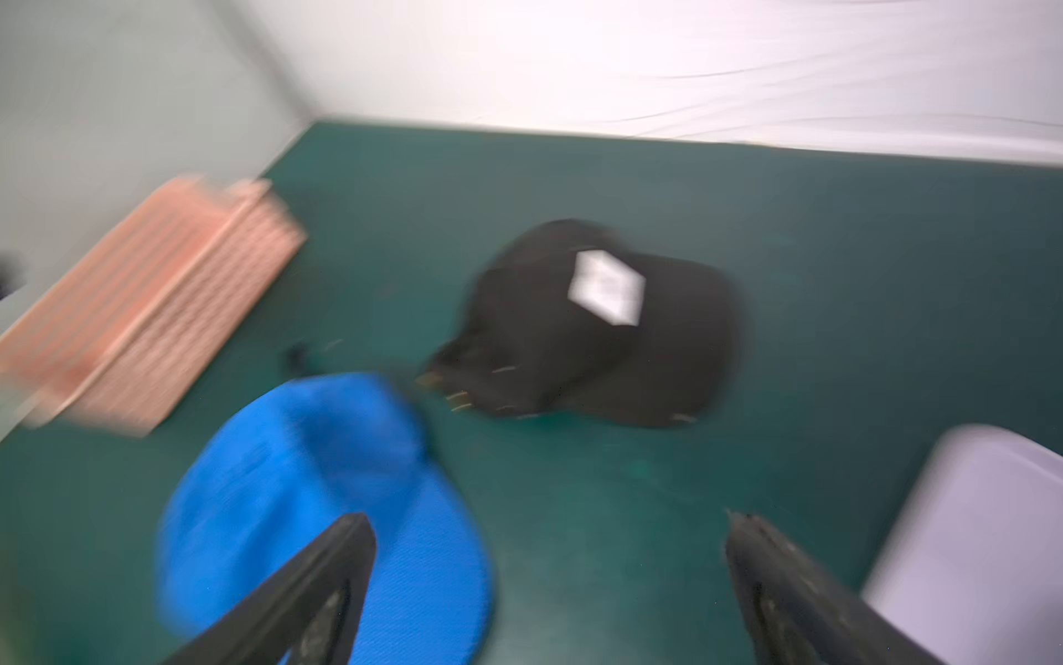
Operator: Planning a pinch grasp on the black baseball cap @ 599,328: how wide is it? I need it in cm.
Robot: 16.0 cm
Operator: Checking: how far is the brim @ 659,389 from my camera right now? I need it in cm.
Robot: 31.2 cm
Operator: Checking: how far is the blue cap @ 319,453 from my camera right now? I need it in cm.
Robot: 30.4 cm
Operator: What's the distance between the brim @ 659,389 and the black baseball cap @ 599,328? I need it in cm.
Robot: 7.0 cm
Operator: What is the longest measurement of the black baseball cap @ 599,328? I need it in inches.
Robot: 9.5 in
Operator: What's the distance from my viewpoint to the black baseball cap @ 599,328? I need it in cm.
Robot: 30.3 cm
